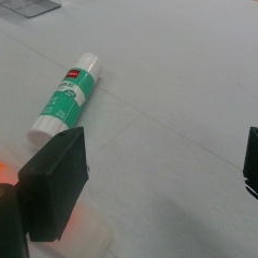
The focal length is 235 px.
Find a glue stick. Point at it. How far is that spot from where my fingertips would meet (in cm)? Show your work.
Where the fingertips would meet: at (163, 142), depth ~ 11.2 cm
Glue stick: at (67, 98), depth ~ 17.3 cm
Ahead = object depth - fingertip depth = 17.3 - 11.2 = 6.1 cm
Right of the fingertips ~ -6.6 cm
Down from the fingertips ~ -2.9 cm
Straight-line distance = sqrt(ahead**2 + right**2 + down**2) = sqrt(6.1**2 + (-6.6)**2 + (-2.9)**2) = 9.4 cm
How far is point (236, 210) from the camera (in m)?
0.141
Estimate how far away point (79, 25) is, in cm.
30.8
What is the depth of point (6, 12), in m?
0.341
